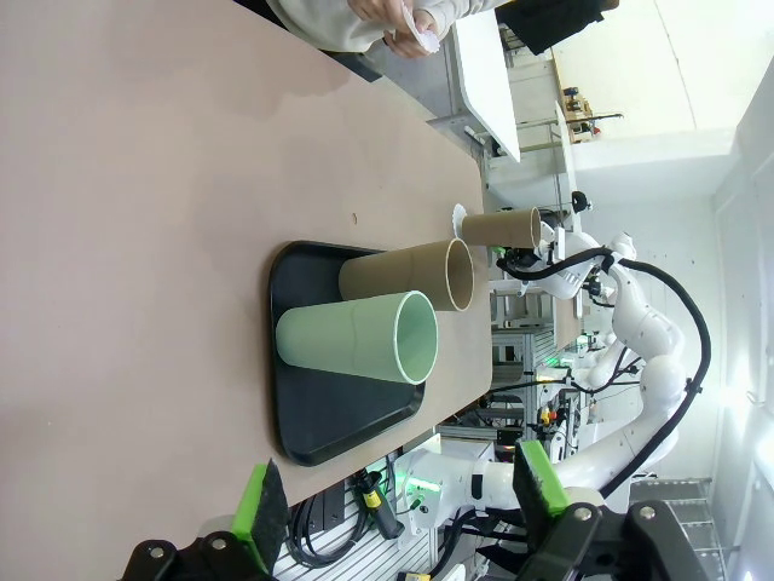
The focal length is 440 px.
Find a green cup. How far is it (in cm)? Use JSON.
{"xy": [380, 338], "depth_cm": 37.8}
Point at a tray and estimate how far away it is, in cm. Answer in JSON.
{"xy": [329, 412], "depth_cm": 53.5}
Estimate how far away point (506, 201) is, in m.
4.532
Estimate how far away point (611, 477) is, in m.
0.774
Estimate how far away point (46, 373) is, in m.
0.253
